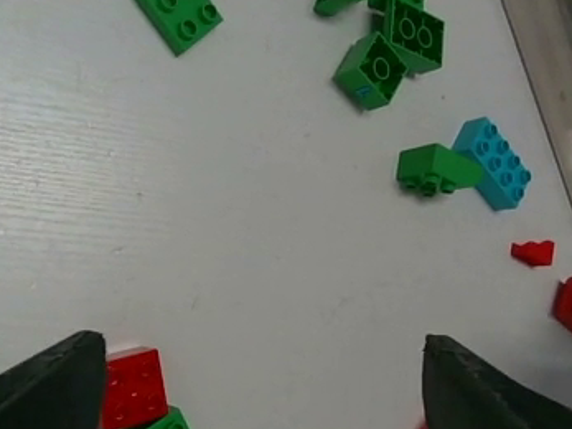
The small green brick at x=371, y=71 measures 41 millimeters across.
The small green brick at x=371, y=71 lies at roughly 385 millimeters from the camera.
